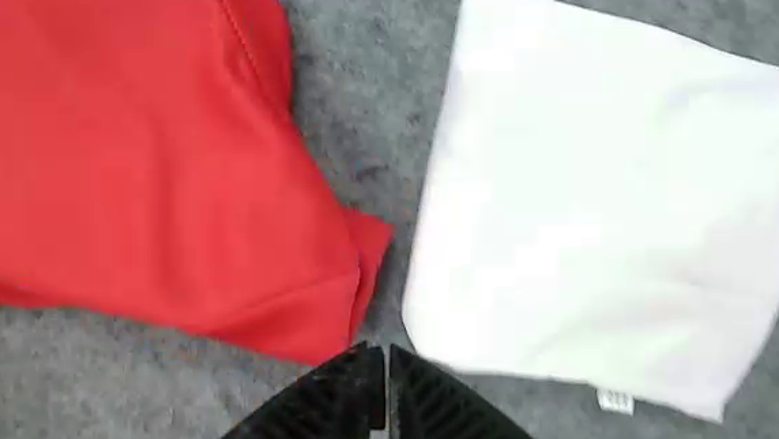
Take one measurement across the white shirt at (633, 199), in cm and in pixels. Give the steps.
Real size ≈ 13.8 cm
Endpoints: (596, 387), (667, 31)
Size in pixels = √((667 - 596)² + (387 - 31)²) = 363 px
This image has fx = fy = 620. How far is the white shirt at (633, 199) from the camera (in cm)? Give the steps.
Distance from the camera = focal length × real size / size in pixels = 620 × 13.8 / 363 = 23.6 cm
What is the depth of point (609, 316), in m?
0.24
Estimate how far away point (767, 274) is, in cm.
24.8
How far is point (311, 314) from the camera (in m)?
0.23
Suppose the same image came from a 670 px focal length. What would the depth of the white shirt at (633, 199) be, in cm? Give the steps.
Distance from the camera = focal length × real size / size in pixels = 670 × 13.8 / 363 = 25.5 cm
